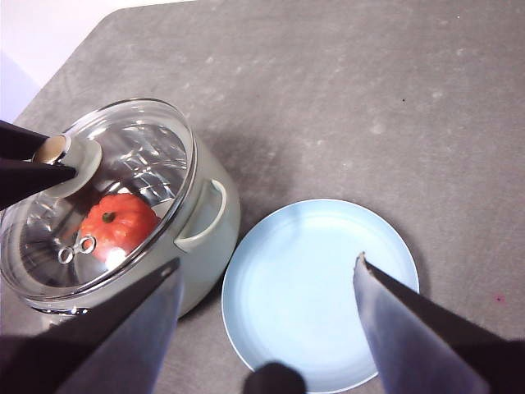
Taking the blue plate at <320, 282> as reference, the pumpkin appears on the left side in the photo.
The vertical direction in the picture that takes the pumpkin to the blue plate at <320, 282> is down.
